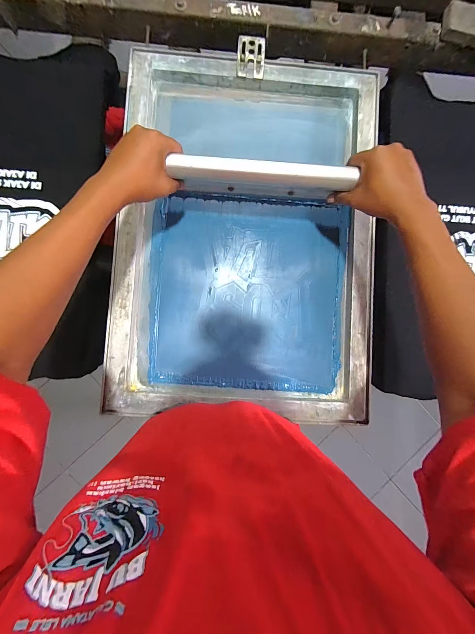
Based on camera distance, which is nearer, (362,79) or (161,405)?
(161,405)

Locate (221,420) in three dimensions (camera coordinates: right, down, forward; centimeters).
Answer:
(-2.3, 14.6, 37.2)

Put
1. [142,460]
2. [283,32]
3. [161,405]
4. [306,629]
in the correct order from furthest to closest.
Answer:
1. [283,32]
2. [161,405]
3. [142,460]
4. [306,629]

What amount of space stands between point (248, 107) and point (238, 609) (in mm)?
698

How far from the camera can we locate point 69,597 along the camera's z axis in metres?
0.16

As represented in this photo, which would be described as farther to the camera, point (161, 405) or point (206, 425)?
point (161, 405)

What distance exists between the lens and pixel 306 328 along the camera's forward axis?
0.51 meters

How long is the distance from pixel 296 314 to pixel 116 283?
338 millimetres

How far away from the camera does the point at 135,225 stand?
1.581ft

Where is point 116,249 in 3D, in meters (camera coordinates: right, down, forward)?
(-0.218, -0.121, 0.475)

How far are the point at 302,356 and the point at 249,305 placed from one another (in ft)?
0.46

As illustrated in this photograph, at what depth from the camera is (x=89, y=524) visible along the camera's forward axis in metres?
0.20

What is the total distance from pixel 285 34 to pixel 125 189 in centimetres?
49.9

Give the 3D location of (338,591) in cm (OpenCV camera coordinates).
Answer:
(6.4, 17.2, 16.5)

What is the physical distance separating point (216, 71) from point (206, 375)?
57.6cm

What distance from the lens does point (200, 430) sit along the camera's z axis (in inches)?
13.39

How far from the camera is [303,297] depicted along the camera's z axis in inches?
20.32

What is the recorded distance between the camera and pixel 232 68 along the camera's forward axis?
500 mm

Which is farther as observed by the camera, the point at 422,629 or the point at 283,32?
the point at 283,32

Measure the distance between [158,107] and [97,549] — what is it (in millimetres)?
665

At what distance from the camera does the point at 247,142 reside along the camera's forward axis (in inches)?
20.61

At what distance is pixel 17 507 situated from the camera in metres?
0.19

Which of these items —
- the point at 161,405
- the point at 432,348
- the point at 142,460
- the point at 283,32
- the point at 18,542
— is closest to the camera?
the point at 18,542
